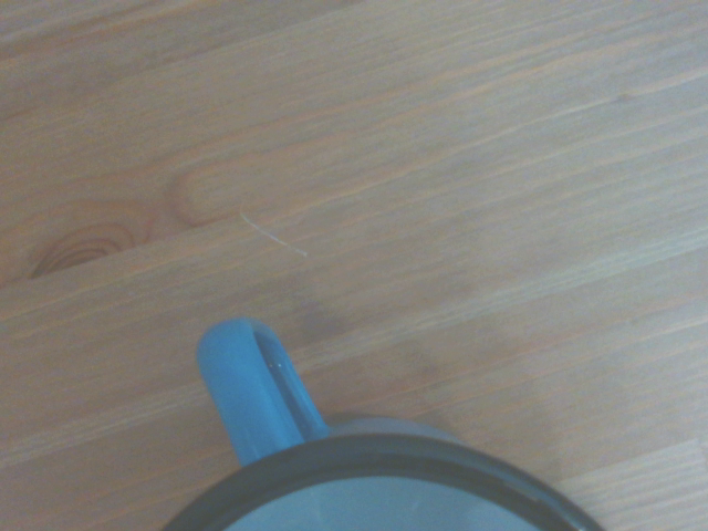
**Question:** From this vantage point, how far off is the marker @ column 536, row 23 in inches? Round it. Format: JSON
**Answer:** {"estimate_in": null}

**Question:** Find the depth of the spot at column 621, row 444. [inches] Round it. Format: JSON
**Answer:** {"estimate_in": 7}

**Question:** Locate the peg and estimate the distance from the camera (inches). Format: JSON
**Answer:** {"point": null, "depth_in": null}

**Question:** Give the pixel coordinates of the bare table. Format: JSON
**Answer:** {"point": [444, 165]}

